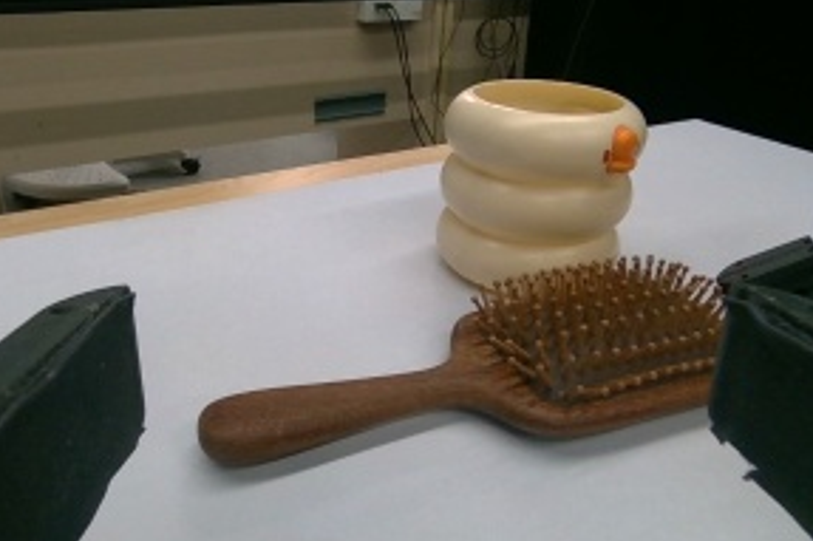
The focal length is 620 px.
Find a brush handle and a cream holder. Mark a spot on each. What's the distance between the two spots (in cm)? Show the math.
Brush handle: pixel (267, 423), depth ~ 21.9 cm
Cream holder: pixel (545, 137), depth ~ 28.3 cm
Difference across the image ~ 16.6 cm
Depth difference = 28.3 - 21.9 = 6.4 cm
Straight-line distance = sqrt(difference across the image**2 + depth difference**2) = sqrt(16.6**2 + 6.4**2) = 17.8 cm
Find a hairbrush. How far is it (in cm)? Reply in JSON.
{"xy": [584, 338], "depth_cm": 25.5}
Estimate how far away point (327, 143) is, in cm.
167.8
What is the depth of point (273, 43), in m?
1.438
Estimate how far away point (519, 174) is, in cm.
29.5
